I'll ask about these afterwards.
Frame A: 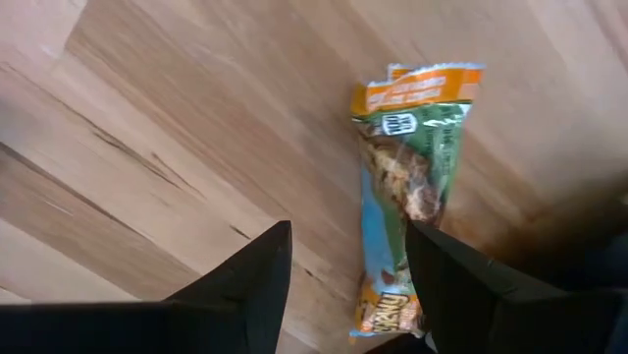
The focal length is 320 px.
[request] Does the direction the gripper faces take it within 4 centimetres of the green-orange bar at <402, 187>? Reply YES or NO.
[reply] YES
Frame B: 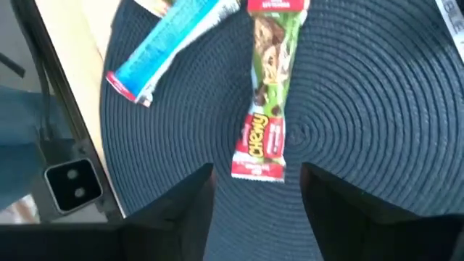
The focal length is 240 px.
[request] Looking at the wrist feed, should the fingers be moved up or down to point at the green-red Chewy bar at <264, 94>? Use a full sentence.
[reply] For the fingers to point right at the green-red Chewy bar at <264, 94>, the wrist-cam view says move up.
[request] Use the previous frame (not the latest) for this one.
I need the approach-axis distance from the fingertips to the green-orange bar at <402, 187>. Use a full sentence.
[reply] Only counting the approach direction, the green-orange bar at <402, 187> is forward of the fingertip plane by 0.9 centimetres.
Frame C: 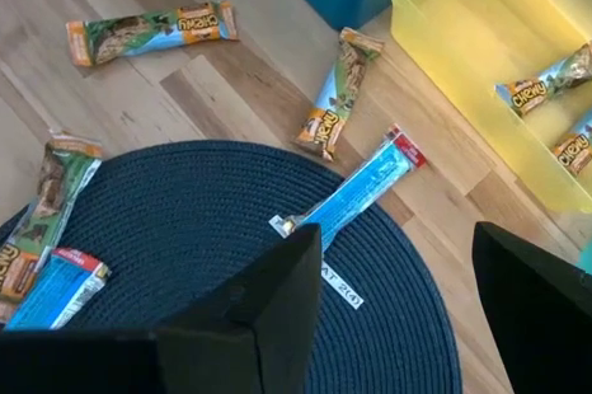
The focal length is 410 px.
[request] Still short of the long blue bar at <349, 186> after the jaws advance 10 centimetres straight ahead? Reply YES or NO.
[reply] YES
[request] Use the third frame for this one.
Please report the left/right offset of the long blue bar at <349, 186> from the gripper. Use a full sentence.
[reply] Relative to the jaws, the side-to-side position of the long blue bar at <349, 186> is 1.7 centimetres left.
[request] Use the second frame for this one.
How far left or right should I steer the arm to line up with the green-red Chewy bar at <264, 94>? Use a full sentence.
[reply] Centering the tool tip on the green-red Chewy bar at <264, 94> calls for a sideways translation of 1.0 centimetres right.
